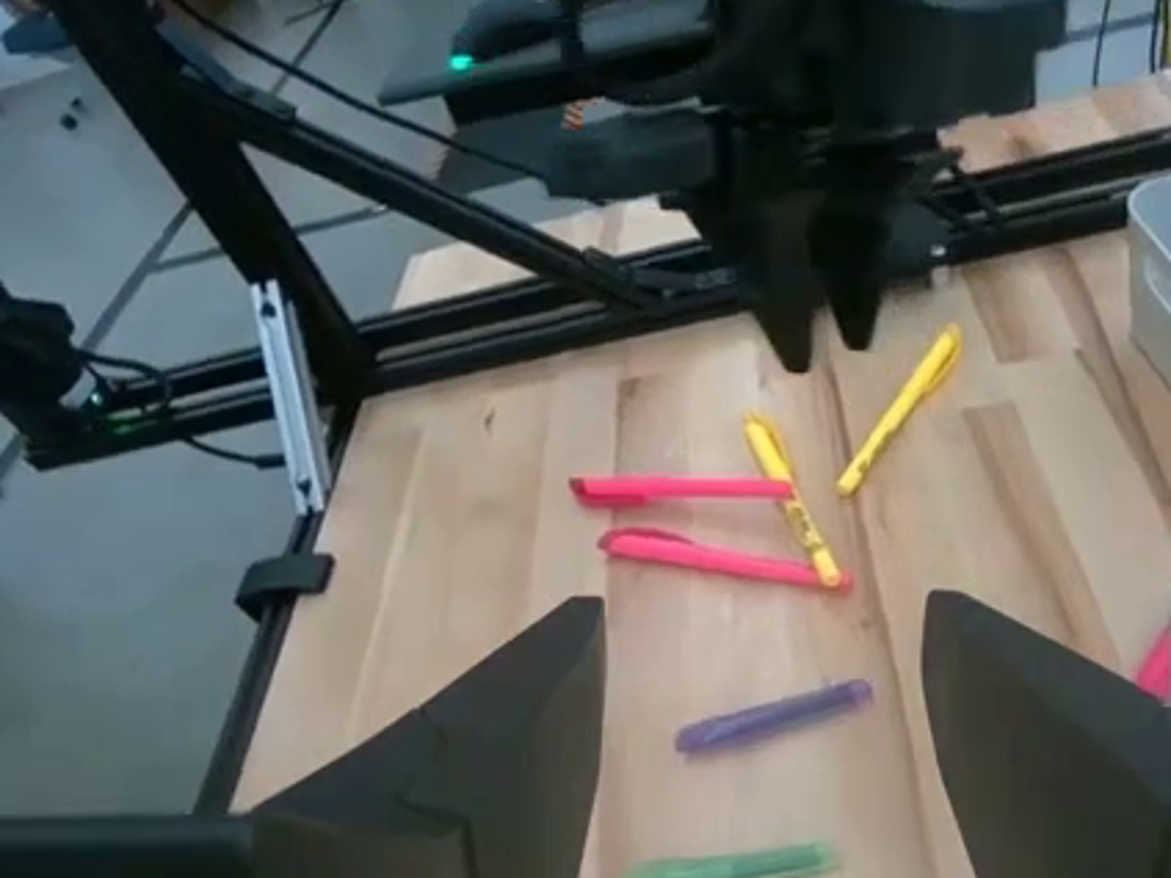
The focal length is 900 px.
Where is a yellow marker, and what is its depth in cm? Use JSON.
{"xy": [943, 357], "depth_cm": 52.0}
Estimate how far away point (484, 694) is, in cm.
7.6
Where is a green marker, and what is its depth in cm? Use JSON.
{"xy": [672, 876], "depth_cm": 36.5}
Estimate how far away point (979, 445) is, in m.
0.480
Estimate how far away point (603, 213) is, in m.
0.742
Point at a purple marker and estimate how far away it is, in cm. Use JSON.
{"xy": [733, 730], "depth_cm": 40.0}
